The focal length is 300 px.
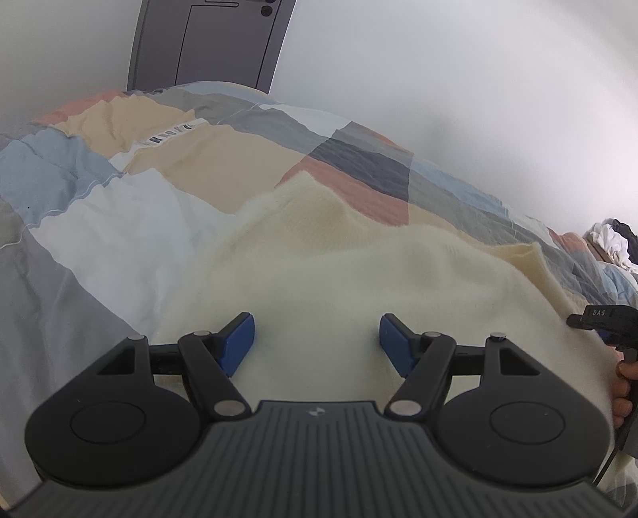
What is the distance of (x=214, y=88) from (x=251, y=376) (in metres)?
0.739

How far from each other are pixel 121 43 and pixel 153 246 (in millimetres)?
1748

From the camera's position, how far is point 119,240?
19.9cm

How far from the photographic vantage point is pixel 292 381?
0.477 feet

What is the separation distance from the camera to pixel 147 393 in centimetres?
6.0

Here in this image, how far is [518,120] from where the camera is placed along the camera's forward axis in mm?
904

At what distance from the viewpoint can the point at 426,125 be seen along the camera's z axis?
1.055 meters

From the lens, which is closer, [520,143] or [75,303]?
[75,303]

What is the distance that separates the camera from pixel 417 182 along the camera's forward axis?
1.796ft

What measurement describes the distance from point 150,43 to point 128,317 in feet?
5.708

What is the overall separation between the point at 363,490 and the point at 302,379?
0.113 meters

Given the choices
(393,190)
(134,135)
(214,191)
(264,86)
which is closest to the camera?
(214,191)

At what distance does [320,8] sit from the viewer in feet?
3.009

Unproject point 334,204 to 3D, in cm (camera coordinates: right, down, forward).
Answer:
(1.4, -4.1, 26.5)

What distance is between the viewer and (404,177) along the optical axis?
1.799 feet

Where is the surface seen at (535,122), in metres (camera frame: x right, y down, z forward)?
(0.845, -0.500, 0.878)

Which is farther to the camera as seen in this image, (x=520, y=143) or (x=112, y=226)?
(x=520, y=143)

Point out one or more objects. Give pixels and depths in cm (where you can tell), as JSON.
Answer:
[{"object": "patchwork duvet", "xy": [120, 223], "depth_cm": 21.4}, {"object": "grey door", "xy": [207, 44], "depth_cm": 111.6}, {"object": "cream knitted sweater", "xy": [339, 279]}]
